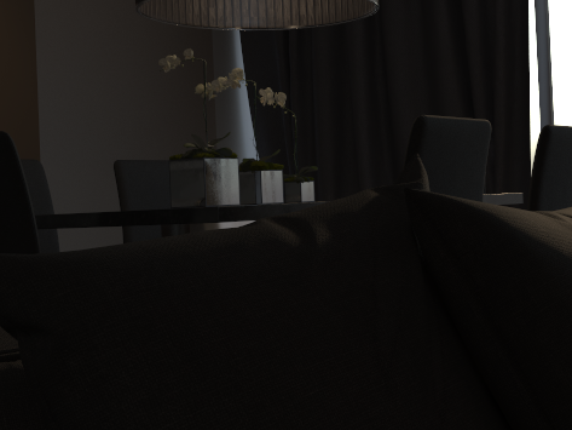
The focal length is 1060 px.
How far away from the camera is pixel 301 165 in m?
6.52

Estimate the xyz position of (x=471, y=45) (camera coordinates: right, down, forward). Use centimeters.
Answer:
(103, -95, 588)

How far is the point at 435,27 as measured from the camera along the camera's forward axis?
5992mm

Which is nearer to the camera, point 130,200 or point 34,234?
point 34,234

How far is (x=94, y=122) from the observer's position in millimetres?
5859

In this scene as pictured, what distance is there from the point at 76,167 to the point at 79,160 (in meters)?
0.04

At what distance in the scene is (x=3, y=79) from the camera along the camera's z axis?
5.73 m

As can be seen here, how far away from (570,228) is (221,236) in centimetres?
37

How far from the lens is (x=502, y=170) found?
5827mm

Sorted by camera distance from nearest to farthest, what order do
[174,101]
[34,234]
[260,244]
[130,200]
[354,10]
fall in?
[260,244] < [34,234] < [354,10] < [130,200] < [174,101]

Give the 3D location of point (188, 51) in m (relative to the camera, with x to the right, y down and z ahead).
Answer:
(-0.30, -0.52, 3.45)

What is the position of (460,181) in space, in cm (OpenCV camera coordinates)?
(46, -9, 279)

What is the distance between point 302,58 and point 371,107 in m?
0.59

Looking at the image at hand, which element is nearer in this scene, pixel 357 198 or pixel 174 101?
pixel 357 198

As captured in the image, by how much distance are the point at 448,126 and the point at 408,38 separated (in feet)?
11.7

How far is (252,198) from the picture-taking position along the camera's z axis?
356 cm

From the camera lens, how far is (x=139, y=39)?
6.14 m

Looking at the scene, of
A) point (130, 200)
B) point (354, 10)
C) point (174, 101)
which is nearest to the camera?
point (354, 10)

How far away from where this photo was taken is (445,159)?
271 centimetres

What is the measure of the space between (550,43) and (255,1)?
9.26 feet

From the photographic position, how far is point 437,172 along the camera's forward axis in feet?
8.85

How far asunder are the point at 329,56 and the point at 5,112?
1.83 metres
